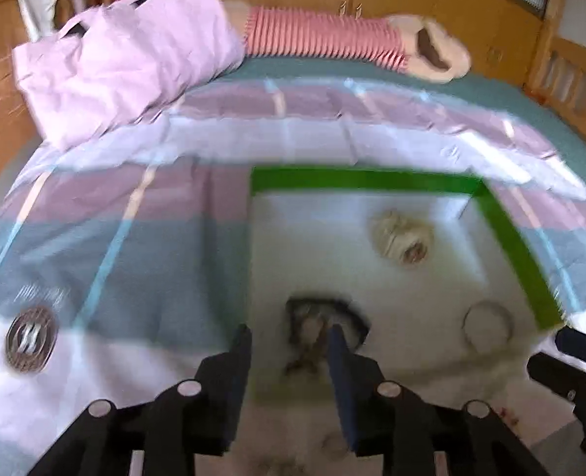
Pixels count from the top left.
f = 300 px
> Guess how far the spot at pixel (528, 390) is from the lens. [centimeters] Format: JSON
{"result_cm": 20.8}
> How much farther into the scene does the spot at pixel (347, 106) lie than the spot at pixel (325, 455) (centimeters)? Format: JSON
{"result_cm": 39.1}
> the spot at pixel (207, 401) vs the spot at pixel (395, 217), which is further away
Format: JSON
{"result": "spot at pixel (395, 217)"}
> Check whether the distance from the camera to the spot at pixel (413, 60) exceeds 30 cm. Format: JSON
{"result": true}
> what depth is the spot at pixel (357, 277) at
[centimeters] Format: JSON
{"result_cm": 29.5}
